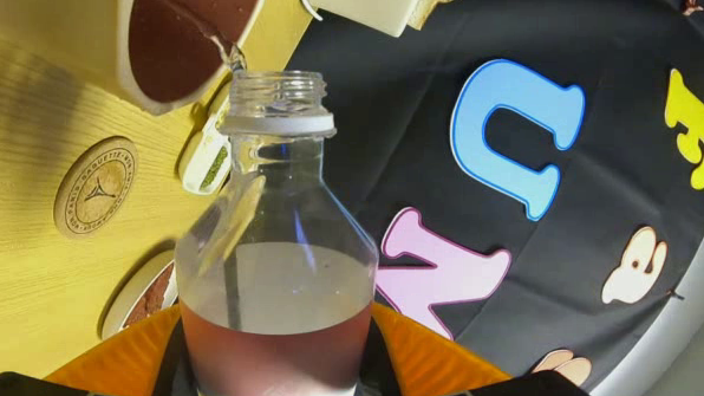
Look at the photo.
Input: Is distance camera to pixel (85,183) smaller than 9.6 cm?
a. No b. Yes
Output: a.
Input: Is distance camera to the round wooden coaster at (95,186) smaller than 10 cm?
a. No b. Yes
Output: a.
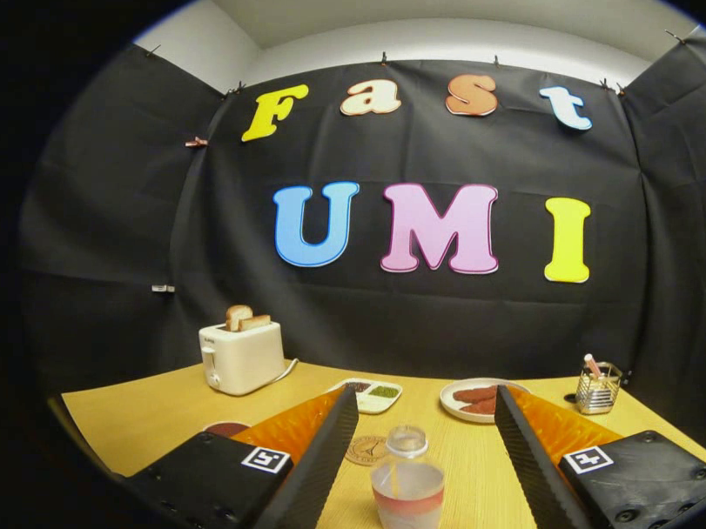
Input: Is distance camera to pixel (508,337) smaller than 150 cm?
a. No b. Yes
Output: b.
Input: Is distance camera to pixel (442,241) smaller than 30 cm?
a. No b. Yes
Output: a.
